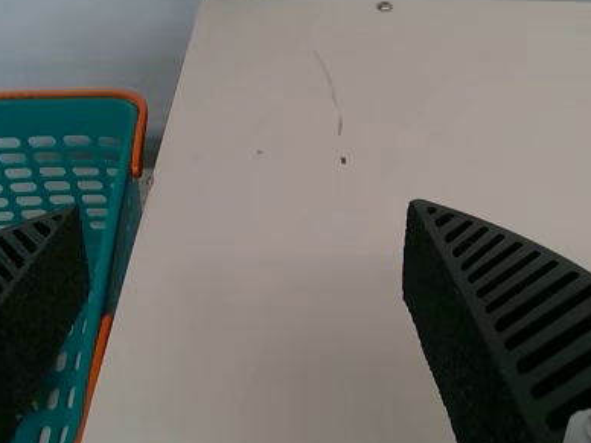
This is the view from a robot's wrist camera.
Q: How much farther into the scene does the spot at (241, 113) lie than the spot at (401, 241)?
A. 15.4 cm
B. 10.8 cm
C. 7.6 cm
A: C
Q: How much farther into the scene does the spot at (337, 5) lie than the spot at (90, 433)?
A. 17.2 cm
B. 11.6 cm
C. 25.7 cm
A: C
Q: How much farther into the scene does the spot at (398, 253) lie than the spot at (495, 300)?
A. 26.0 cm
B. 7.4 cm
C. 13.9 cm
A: A
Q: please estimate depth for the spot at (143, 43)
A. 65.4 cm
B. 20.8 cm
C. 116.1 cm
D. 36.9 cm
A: A
